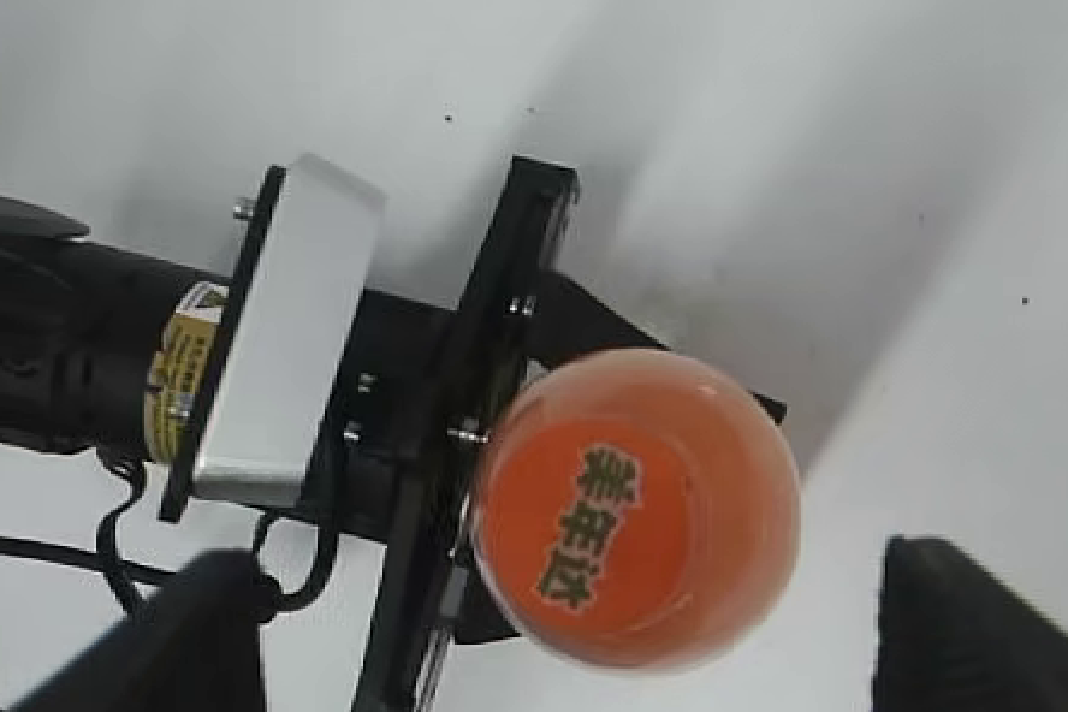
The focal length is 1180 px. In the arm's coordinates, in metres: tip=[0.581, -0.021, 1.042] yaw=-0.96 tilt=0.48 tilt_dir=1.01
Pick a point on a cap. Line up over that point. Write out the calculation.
Cap: at (616, 511)
Where the gripper would land: (618, 589)
Error right in the picture ≈ 0.000 m
Error up in the picture ≈ 0.009 m
Picture right, in the arm's axes = (cos(yaw), sin(yaw)) = (cos(-0.96), sin(-0.96)) = (0.574, -0.819)
Picture up, in the arm's axes = (-sin(yaw), cos(yaw)) = (0.819, 0.574)
Move = error right × picture right + error up × picture up = 0.000 × (0.574, -0.819) + 0.009 × (0.819, 0.574) = (0.007, 0.005) m
Target = tip + move = (0.581, -0.021) + (0.007, 0.005) = (0.588, -0.016) m
Length of the move = √(0.007² + 0.005²) = 0.009 m
Already lined up (within 0.02 m)? 0.009 < 0.02, so yes
